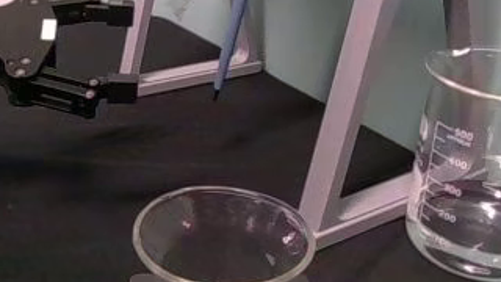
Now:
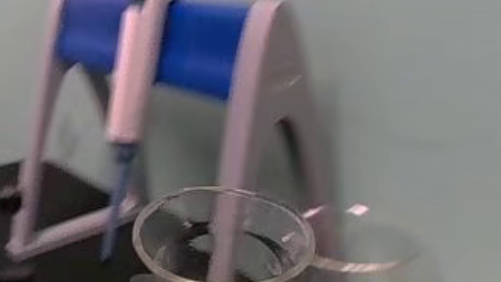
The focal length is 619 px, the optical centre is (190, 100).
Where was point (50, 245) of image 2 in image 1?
[158, 86]
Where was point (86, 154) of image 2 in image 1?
[199, 8]
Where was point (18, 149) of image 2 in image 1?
hidden
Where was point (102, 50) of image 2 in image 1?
out of view
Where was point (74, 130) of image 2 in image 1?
out of view
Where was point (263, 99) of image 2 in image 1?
out of view
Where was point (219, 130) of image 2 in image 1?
out of view
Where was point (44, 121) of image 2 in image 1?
out of view
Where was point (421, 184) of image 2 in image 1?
out of view
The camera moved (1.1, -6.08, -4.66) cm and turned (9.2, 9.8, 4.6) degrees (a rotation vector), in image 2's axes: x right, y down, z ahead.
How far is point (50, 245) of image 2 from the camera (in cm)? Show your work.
Same point in image 1: (158, 86)
Lens distortion: small
Without the rotation = (158, 86) rotated by (-9.2, -9.8, -4.6) degrees = (52, 194)
Parallax in y = 194 - 245 = -51 px
Pixels from centre = 194 - 100 = 94 px
Depth = (focal length * move down - pixels from centre * move ahead) / parallax = (619 * (-6.08) - 94 * (-4.66)) / (-51) = (-3763.52 - (-438.04)) / (-51) = -3325.48 / (-51) = 65.2 cm
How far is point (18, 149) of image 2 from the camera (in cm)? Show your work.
Same point in image 1: hidden, so can't triangulate
Estimated depth ≈ 101.6 cm
